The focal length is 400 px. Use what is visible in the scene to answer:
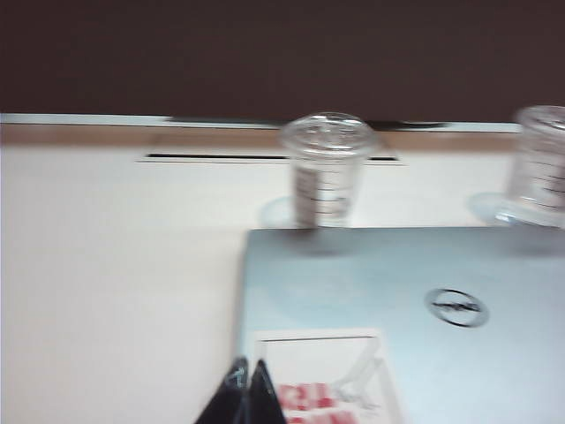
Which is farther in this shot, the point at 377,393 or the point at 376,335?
the point at 376,335

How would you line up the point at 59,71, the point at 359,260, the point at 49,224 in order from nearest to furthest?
the point at 359,260
the point at 49,224
the point at 59,71

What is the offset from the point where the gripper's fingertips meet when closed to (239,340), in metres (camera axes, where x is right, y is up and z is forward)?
(-0.025, -0.049, 0.179)

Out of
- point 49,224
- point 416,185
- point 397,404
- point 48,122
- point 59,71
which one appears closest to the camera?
point 397,404

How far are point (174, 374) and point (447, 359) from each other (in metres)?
0.180

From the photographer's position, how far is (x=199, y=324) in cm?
30.5

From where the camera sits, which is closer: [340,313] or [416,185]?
[340,313]

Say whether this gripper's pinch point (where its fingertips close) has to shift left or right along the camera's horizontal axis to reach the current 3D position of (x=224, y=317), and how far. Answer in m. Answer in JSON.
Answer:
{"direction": "left", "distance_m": 0.042}

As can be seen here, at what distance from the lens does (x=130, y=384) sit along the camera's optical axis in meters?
0.259

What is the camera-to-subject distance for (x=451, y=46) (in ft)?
2.159

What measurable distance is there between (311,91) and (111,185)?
36.3cm

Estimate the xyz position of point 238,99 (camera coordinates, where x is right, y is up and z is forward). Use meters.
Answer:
(-0.088, 0.195, 0.689)

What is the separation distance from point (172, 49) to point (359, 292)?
1.693 ft

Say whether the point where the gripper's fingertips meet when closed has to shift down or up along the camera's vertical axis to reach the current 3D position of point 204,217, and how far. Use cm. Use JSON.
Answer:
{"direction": "up", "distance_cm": 3.3}

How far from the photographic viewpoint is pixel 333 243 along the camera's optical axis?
37.8 centimetres

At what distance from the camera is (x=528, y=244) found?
389 millimetres

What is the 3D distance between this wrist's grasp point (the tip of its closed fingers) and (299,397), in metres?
0.158

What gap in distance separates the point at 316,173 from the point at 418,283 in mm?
131

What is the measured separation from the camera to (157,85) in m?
0.670

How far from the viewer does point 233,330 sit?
11.82 inches

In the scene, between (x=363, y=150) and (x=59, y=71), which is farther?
(x=59, y=71)

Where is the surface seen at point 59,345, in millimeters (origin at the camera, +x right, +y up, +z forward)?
(-162, -93, 283)

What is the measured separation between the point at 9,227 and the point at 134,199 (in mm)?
125

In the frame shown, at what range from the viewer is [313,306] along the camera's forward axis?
0.993 ft

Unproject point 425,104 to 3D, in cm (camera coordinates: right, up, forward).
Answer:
(24.1, 19.2, 71.2)

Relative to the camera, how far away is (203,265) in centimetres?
36.9

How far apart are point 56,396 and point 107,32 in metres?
0.558
